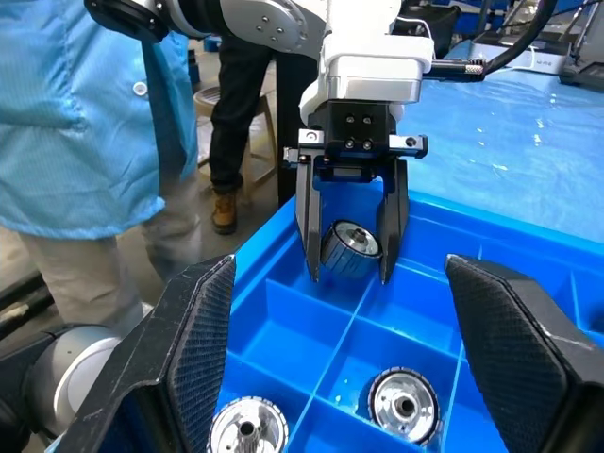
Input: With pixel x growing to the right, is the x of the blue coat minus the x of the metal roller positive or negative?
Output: negative
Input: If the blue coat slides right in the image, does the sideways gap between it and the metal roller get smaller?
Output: yes
